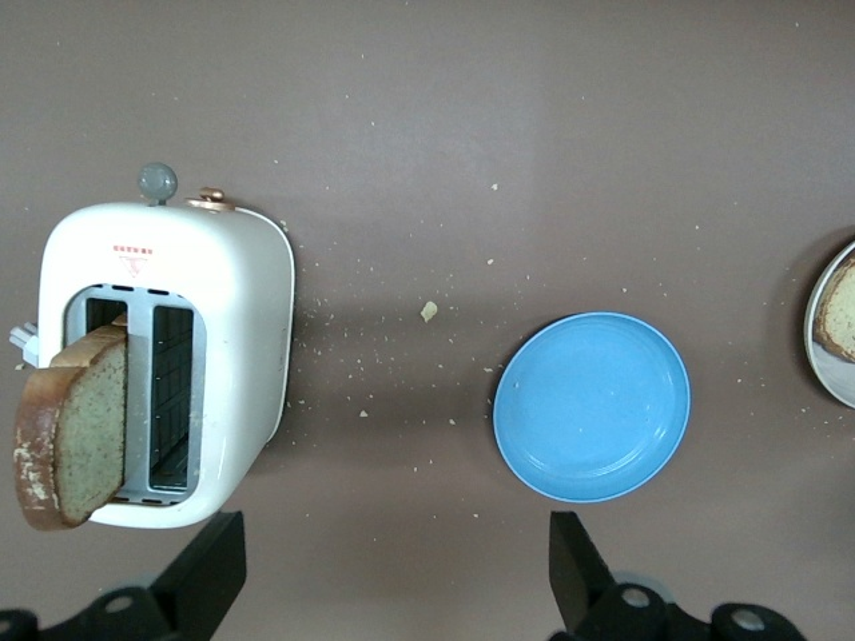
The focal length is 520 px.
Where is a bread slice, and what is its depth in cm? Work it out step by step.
Pixel: (70, 423)
Edge pixels: (66, 527), (72, 343)
Size in pixels = √((72 − 66)² + (527 − 343)²) = 184 px
True size ≈ 10.4 cm
Distance from the camera = focal length × true size / size in pixels = 520 × 10.4 / 184 = 29.4 cm
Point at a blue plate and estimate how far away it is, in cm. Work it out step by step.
Pixel: (592, 397)
Edge pixels: (494, 407), (688, 407)
Size in pixels = 688 − 494 = 194 px
True size ≈ 19.9 cm
Distance from the camera = focal length × true size / size in pixels = 520 × 19.9 / 194 = 53.3 cm
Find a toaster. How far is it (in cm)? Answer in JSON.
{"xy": [197, 273], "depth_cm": 32.4}
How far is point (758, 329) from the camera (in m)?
0.532
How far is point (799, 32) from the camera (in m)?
0.477
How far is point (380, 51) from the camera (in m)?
0.456
